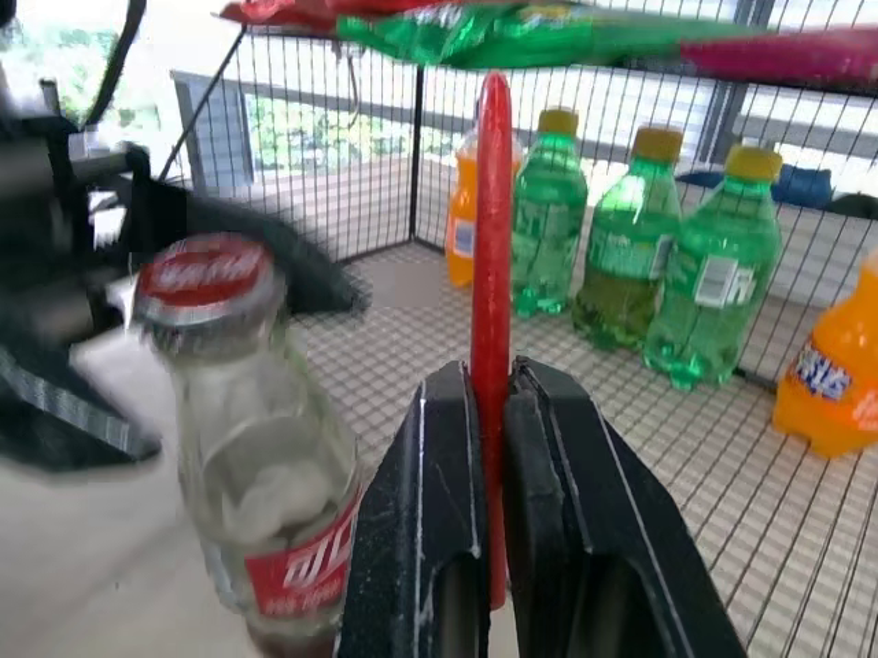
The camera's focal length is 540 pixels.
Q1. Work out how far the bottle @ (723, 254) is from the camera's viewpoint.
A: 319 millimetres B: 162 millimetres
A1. A

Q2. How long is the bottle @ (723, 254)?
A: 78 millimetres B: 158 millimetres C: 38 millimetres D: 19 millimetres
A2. B

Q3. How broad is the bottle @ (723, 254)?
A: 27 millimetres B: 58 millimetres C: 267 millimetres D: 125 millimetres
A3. B

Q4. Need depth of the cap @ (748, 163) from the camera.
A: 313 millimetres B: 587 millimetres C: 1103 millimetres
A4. A

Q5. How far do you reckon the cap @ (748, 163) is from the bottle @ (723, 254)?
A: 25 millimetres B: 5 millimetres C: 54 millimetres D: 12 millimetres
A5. C

